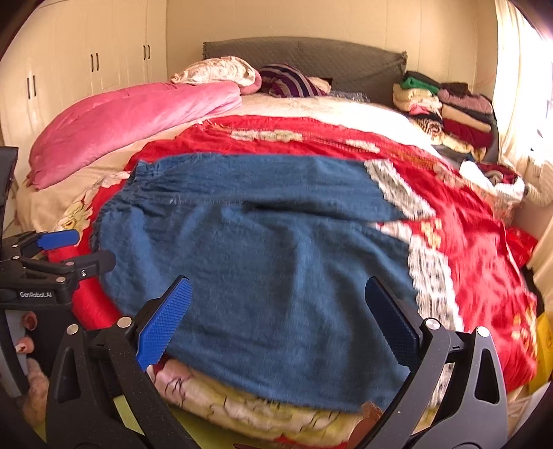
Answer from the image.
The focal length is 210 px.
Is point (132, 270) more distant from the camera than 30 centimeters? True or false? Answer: False.
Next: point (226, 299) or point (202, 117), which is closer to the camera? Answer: Going with point (226, 299).
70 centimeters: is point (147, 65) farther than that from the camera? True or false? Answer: True.
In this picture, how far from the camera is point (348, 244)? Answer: Looks like 21.8 centimeters.
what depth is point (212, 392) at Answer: Its depth is about 12.2 centimeters.
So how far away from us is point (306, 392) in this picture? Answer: It's roughly 12.0 centimeters from the lens.
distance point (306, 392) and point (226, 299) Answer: It comes to 10.2 centimeters.
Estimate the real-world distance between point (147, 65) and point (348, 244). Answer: Just about 303.3 centimeters.
